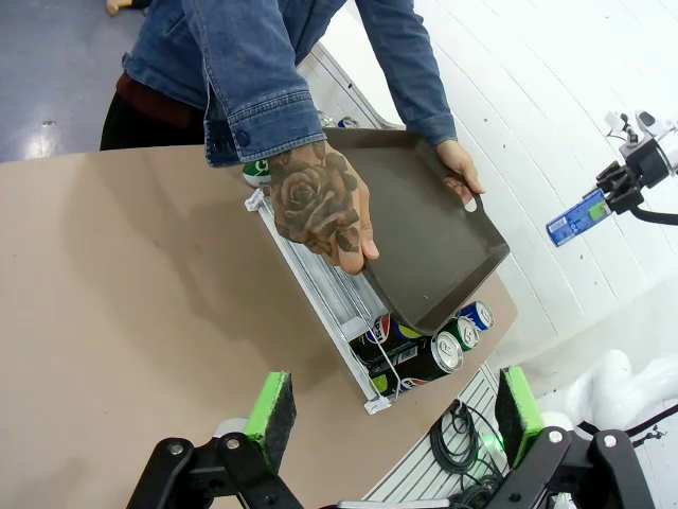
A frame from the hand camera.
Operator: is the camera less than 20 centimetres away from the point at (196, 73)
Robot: No.
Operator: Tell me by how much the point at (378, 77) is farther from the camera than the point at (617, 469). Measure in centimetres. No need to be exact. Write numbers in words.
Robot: One hundred thirty-three centimetres.
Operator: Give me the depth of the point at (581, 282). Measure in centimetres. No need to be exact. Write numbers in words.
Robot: One hundred sixty-eight centimetres.
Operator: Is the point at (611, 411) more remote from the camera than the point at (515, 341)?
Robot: No.
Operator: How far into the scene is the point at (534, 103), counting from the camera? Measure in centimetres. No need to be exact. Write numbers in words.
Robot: One hundred sixty-six centimetres.
